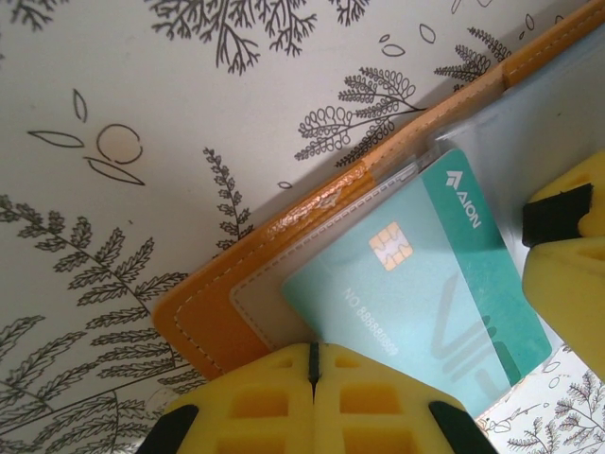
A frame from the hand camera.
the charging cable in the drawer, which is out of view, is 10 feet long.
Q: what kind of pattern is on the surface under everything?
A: it's a white surface with black line drawings of leaves and ferns.
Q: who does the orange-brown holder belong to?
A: i can't tell who owns it from a photo.
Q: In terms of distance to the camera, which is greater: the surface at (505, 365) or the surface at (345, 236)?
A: the surface at (505, 365)
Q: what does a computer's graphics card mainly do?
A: it mainly handles rendering images and video for the display.
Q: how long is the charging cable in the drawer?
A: the charging cable is 10 feet long.
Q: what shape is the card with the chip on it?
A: it's a rectangle with rounded corners.
